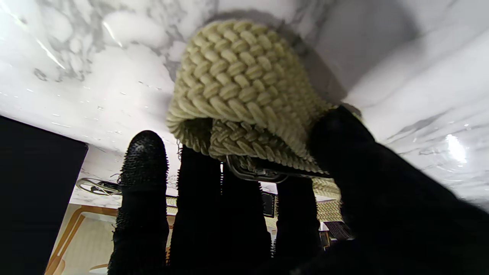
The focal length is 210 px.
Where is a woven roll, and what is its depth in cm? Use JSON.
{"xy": [246, 109], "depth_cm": 6.7}
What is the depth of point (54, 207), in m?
0.136
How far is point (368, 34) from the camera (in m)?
0.075
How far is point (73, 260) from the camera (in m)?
0.454
